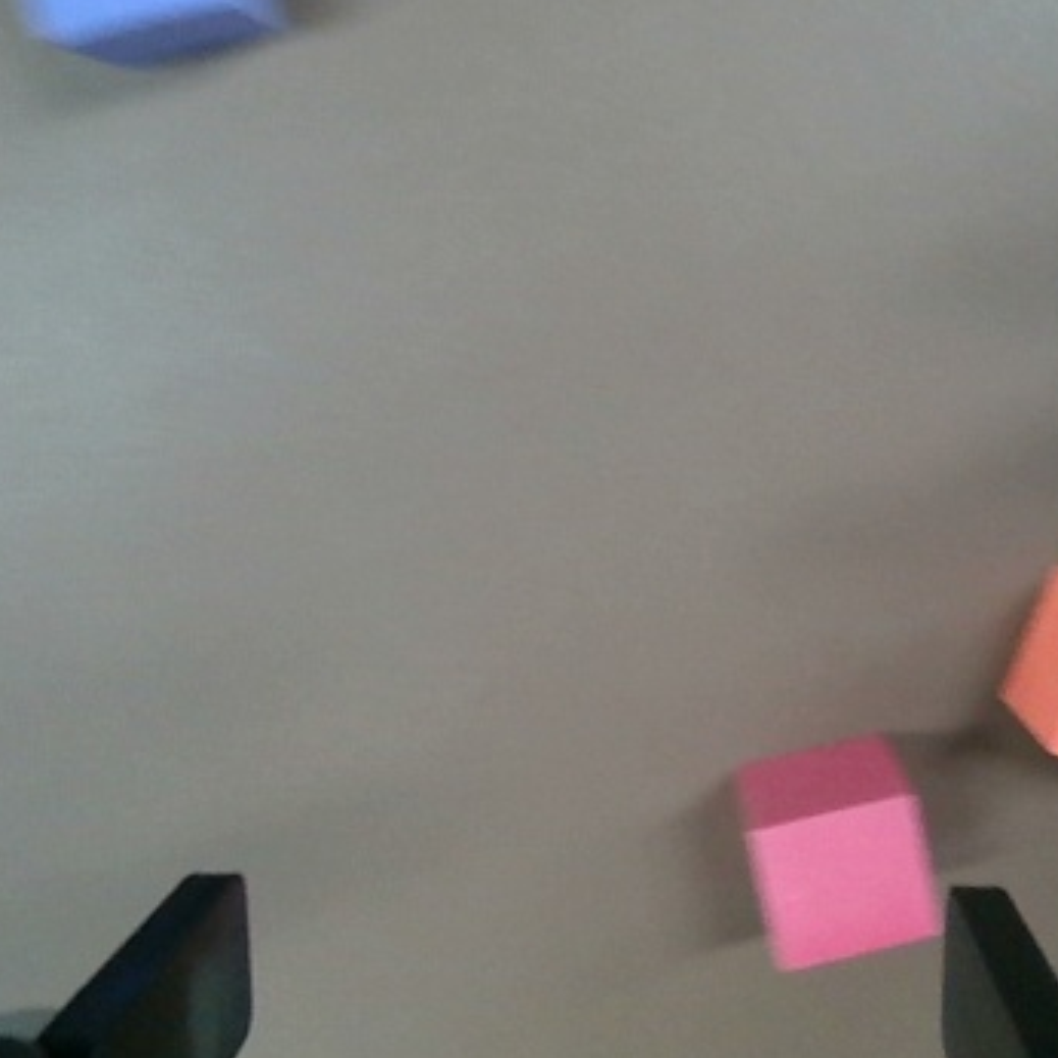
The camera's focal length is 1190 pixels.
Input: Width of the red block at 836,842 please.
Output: The span of the red block at 836,842 from edge to edge is 64 millimetres.
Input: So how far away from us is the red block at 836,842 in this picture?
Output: Relative to the camera, the red block at 836,842 sits at a depth of 431 millimetres.
